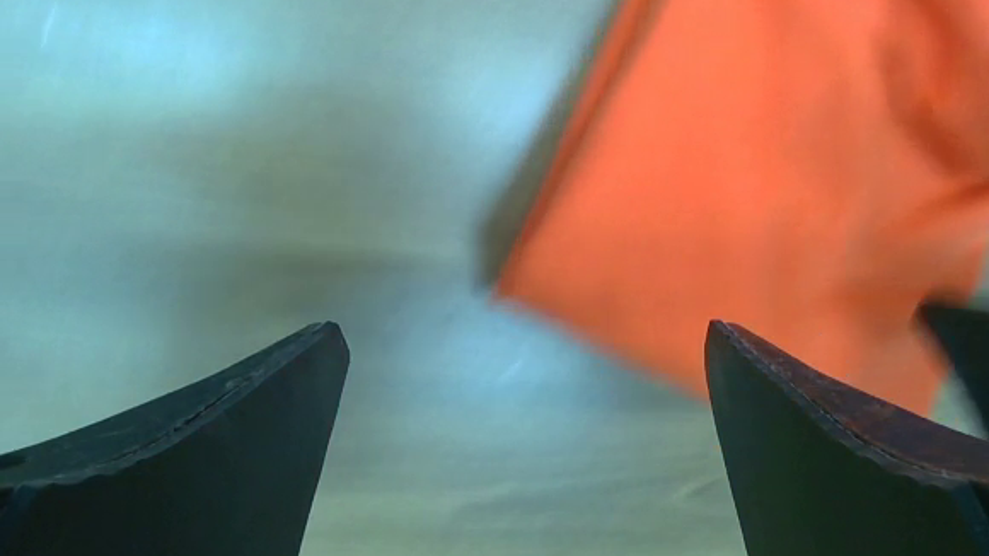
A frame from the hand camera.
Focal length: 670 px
Left of the end effector or right of it, where's the orange cloth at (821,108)?
right
In the direction the fingers point, how far is the orange cloth ahead of the jaws?
approximately 12.2 cm
